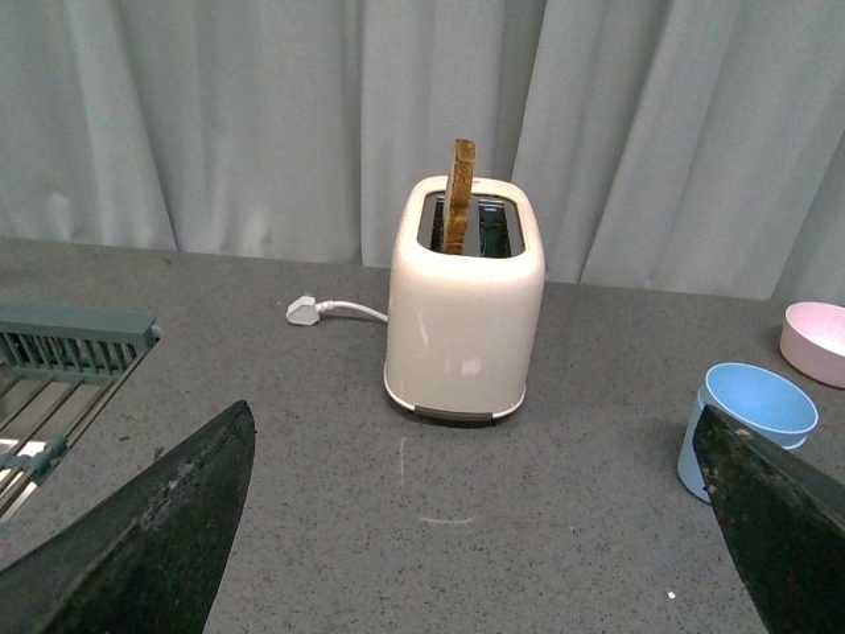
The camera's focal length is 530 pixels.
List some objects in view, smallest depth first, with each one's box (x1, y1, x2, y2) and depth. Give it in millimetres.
bread slice: [441, 139, 475, 255], 404 mm
blue cup: [677, 363, 819, 503], 426 mm
white toaster: [384, 176, 545, 424], 427 mm
gray curtain: [0, 0, 845, 304], 601 mm
green dish rack: [0, 302, 157, 522], 615 mm

